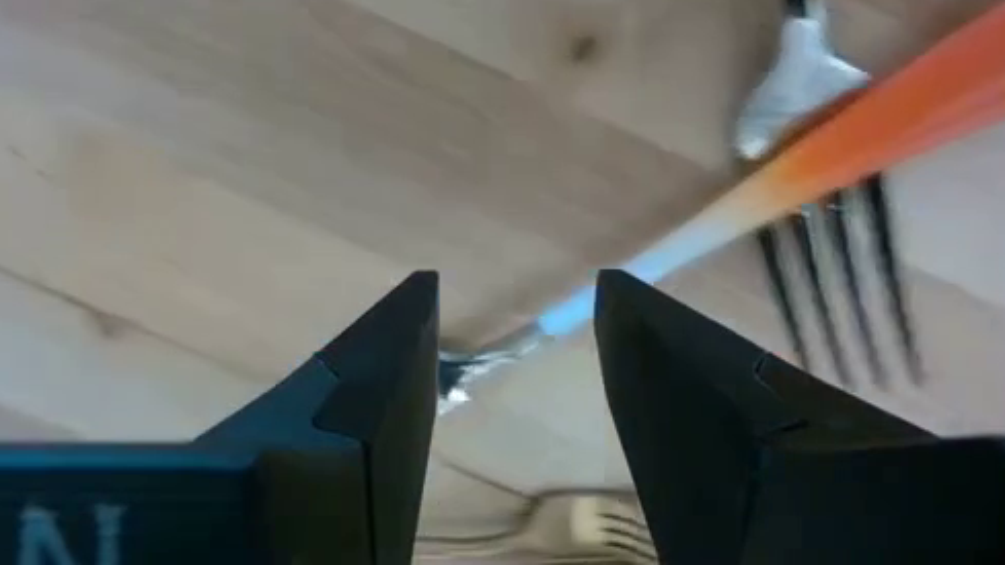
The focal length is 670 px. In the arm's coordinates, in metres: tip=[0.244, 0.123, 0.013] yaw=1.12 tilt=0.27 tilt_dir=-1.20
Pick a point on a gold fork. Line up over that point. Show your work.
Gold fork: pixel (576, 522)
Spot straight below the gripper: (546, 227)
Gap right in the image ≈ 0.013 m
Gap up in the image ≈ -0.087 m
Image right, in the arm's axes = (cos(yaw), sin(yaw)) = (cos(1.12), sin(1.12)) = (0.436, 0.900)
Image up, in the arm's axes = (-sin(yaw), cos(yaw)) = (-0.900, 0.436)
Move = gap right × image right + gap up × image up = 0.013 × (0.436, 0.900) + (-0.087) × (-0.900, 0.436) = (0.084, -0.026) m
Target = tip + move = (0.244, 0.123) + (0.084, -0.026) = (0.328, 0.097) m
Distance to move = √(0.084² + (-0.026)²) = 0.088 m
Lined up to begin with (within 0.02 m)? 0.088 ≥ 0.02, so no
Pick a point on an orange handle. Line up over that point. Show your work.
Orange handle: pixel (966, 60)
Spot straight below the gripper: (546, 227)
Gap right in the image ≈ 0.061 m
Gap up in the image ≈ 0.037 m
Image right, in the arm's axes = (cos(yaw), sin(yaw)) = (cos(1.12), sin(1.12)) = (0.436, 0.900)
Image up, in the arm's axes = (-sin(yaw), cos(yaw)) = (-0.900, 0.436)
Move = gap right × image right + gap up × image up = 0.061 × (0.436, 0.900) + 0.037 × (-0.900, 0.436) = (-0.007, 0.071) m
Target = tip + move = (0.244, 0.123) + (-0.007, 0.071) = (0.237, 0.194) m
Distance to move = √((-0.007)² + 0.071²) = 0.071 m
Lined up to begin with (within 0.02 m)? 0.071 ≥ 0.02, so no
